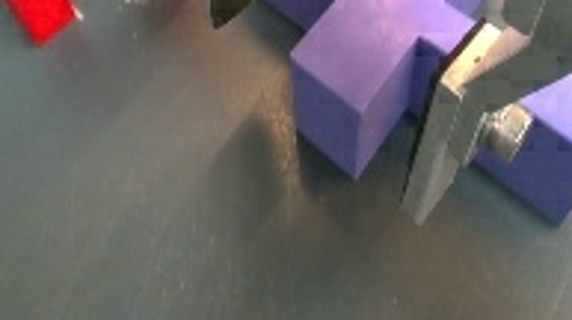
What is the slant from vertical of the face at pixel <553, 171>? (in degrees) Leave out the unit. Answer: 1
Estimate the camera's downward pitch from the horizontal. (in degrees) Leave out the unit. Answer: 54
